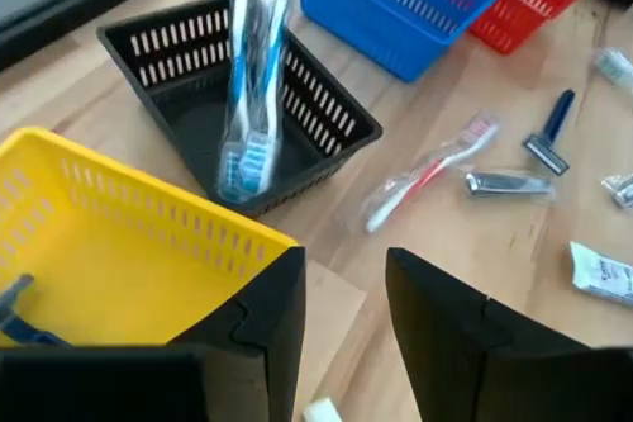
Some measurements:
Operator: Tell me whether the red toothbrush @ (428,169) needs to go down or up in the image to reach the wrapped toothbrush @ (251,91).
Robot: Up
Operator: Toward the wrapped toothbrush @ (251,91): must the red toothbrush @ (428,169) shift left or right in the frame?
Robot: Left
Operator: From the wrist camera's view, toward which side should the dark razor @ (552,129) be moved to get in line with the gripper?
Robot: Left
